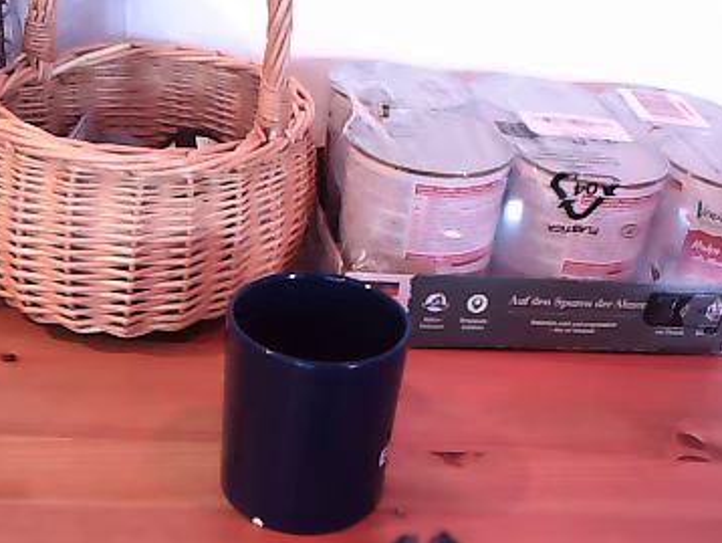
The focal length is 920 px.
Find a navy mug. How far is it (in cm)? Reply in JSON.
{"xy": [315, 398], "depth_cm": 38.2}
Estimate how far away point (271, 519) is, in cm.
42.3
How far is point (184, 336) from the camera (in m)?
0.553
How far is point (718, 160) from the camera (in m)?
0.581
